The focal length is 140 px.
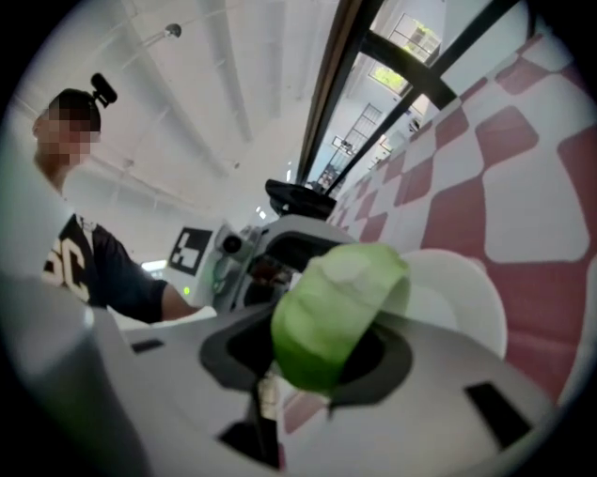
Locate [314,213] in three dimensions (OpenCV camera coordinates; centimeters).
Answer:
(8.2, -12.9, 71.9)

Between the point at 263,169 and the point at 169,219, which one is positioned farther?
the point at 263,169

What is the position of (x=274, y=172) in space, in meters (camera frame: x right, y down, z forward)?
(-0.780, -2.096, 4.203)

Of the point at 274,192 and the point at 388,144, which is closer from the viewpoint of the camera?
the point at 274,192

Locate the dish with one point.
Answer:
(460, 297)

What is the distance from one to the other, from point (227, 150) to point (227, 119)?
82.6 centimetres

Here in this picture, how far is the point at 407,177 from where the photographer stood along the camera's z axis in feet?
0.665

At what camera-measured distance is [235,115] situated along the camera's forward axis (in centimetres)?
270.0

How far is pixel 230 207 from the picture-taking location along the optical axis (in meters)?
4.142

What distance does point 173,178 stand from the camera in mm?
2185

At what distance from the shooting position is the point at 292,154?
13.761 feet

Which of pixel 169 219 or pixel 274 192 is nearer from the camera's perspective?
pixel 274 192

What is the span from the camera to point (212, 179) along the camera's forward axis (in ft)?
11.077

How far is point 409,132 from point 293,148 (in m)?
4.971

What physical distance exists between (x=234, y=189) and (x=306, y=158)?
408.7cm

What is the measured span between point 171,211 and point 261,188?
2.590 meters

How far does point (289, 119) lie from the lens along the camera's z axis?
392.3 centimetres

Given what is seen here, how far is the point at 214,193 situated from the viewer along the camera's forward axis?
3.793 meters

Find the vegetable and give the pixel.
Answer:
(336, 308)
